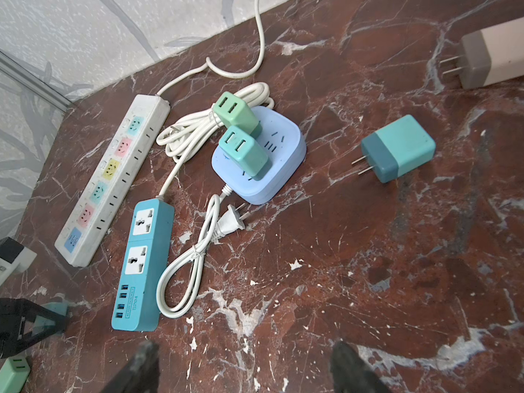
### If this photo were printed on thin paper, held up to a light and viewed from the back, on which side would the teal plug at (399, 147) be: right or left?
Left.

### When passing the blue power strip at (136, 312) over to the teal plug, does the object travel leftward in the photo?
No.

### Which way should the blue power strip be pushed to move it toward the nearest side edge of the photo, right or left?
Left.

### If this photo were rotated 180 degrees, which would then sit nearer the bottom edge, the blue power strip or the teal plug?
The teal plug.

